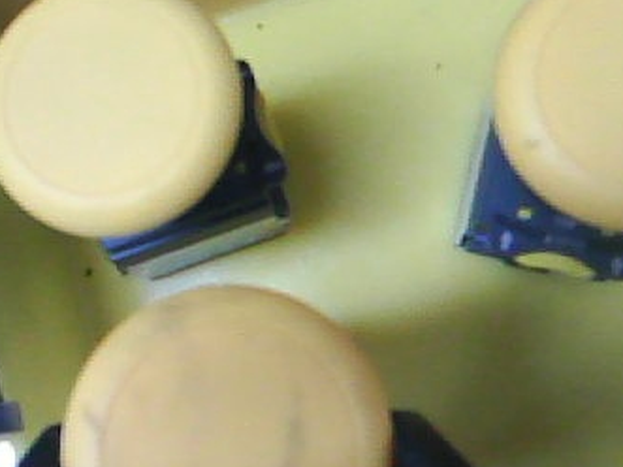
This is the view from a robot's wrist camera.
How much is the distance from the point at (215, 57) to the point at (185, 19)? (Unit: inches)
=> 0.3 inches
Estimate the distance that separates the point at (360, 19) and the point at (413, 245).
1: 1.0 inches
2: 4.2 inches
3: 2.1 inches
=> 3
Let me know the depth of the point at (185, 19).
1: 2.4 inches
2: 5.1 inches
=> 2
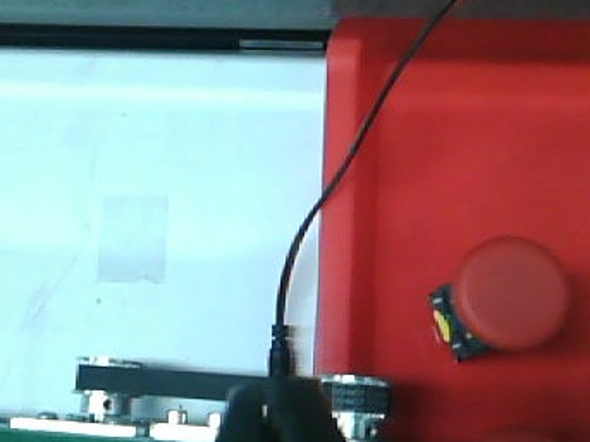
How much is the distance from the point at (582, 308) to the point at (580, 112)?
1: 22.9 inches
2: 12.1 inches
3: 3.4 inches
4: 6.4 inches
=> 3
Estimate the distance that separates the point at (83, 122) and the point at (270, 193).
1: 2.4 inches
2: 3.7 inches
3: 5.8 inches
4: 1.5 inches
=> 2
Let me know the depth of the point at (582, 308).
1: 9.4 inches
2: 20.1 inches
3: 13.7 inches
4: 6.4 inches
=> 3
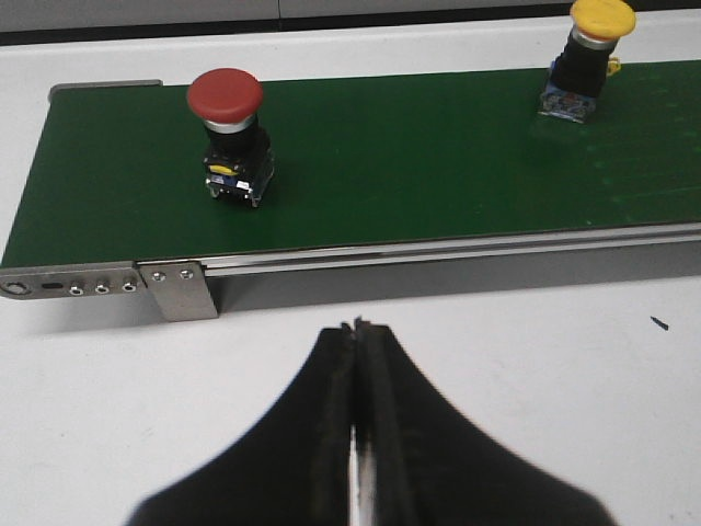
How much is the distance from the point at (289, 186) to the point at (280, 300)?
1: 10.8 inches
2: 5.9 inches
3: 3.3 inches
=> 3
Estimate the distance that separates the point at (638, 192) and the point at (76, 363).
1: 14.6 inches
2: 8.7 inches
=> 1
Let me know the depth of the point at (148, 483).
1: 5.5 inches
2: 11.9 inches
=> 2
